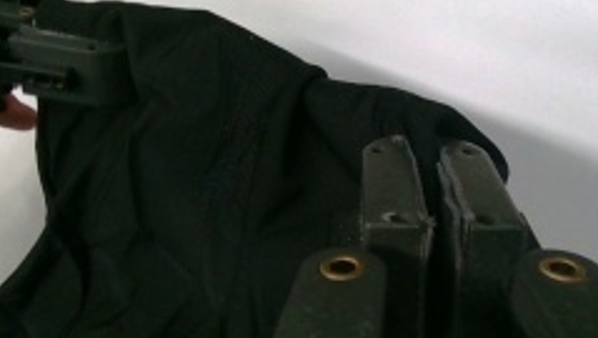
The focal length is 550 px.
Operator: Estimate the camera's range to pixel (414, 229). Give it in millimetres.
Robot: Roughly 75 mm.
Operator: I want to know how far pixel (216, 274) is from pixel (414, 229). Give it in millimetres.
Robot: Roughly 123 mm.
Operator: Please tell me the depth of pixel (288, 191) as seen from the camera. Give it in millimetres.
Robot: Roughly 180 mm.
